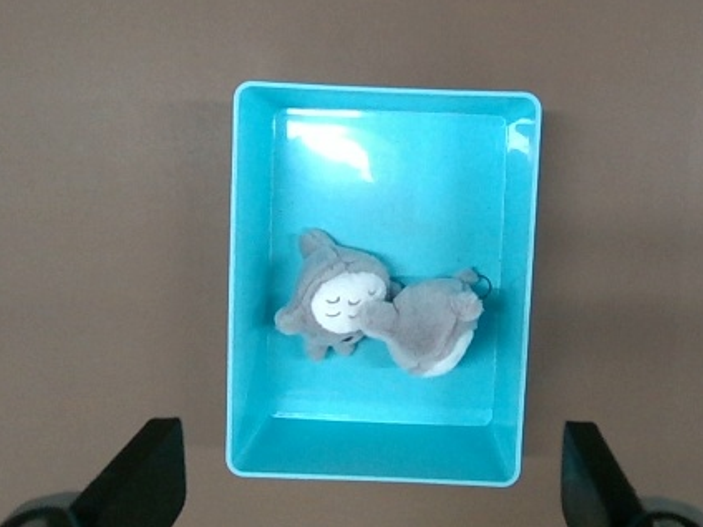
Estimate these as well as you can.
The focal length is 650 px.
What 3D move in camera directions (left/right, up/down, forward/back) takes the grey plush toy at <428, 323> to the position of the blue container at <416, 176>? [mm] Count left and up and forward as positive.
(9, 127, 75)
Would a finger opening of 100 mm be wide enough for the grey plush toy?
Yes
